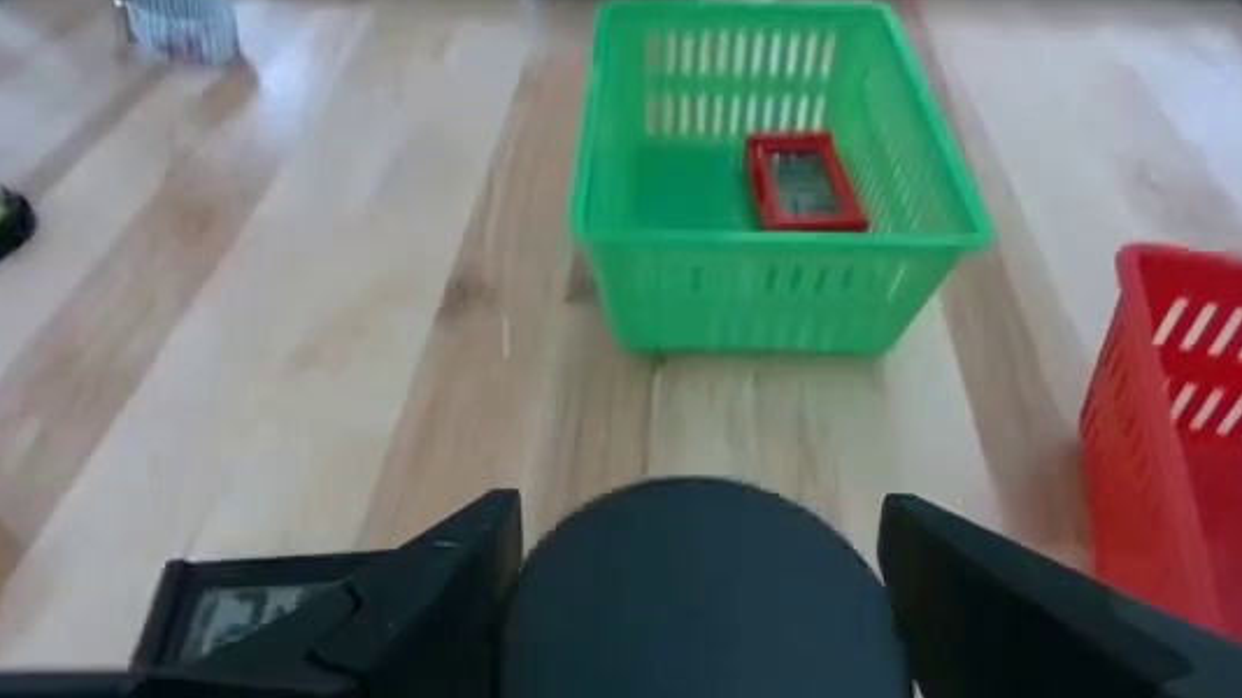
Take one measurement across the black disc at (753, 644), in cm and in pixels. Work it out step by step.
Real size ≈ 4.3 cm
Opposite edges: (503, 644), (898, 644)
Apparent size = 898 - 503 = 395 px
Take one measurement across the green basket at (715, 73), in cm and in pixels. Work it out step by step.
Real size ≈ 11.2 cm
Opposite edges: (576, 173), (969, 178)
Apparent size = sqrt((969 - 576)^2 + (178 - 173)^2) = 393 px
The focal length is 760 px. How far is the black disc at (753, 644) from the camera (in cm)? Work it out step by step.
Depth = focal length * real size / apparent size = 760 * 4.3 / 395 = 8.3 cm
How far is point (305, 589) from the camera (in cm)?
18.2
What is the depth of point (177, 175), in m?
0.318
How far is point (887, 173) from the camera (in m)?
0.263
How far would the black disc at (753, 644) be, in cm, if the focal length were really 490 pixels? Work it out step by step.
Depth = focal length * real size / apparent size = 490 * 4.3 / 395 = 5.3 cm
